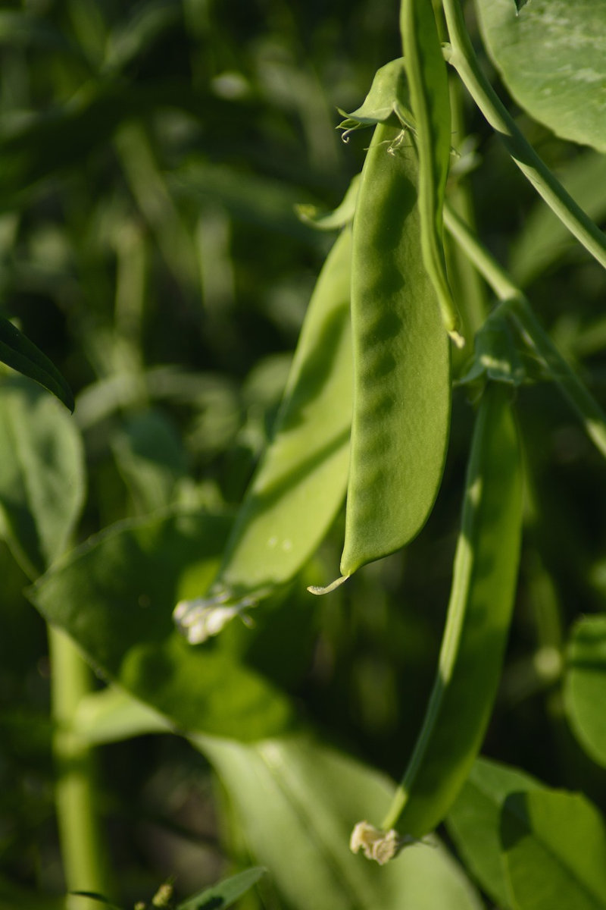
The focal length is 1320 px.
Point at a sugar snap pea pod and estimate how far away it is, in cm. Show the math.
Position in the image: (464, 629)
Endpoints: (417, 837), (504, 386)
Span in the image = sqrt((504 - 417)^2 + (837 - 386)^2) = 459 px
Actual span: about 7.5 cm
Distance = focal length * actual span / span in the image = 1320 * 7.5 / 459 = 21.6 cm
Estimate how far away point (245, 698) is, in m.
0.260
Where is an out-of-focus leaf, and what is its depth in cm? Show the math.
Position in the image: (145, 632)
Endpoints: (88, 541), (257, 737)
Span in the image = sqrt((257 - 88)^2 + (737 - 541)^2) = 259 px
Actual span: about 4.8 cm
Distance = focal length * actual span / span in the image = 1320 * 4.8 / 259 = 24.5 cm
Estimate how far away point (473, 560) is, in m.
0.213
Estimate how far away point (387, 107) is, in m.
0.188
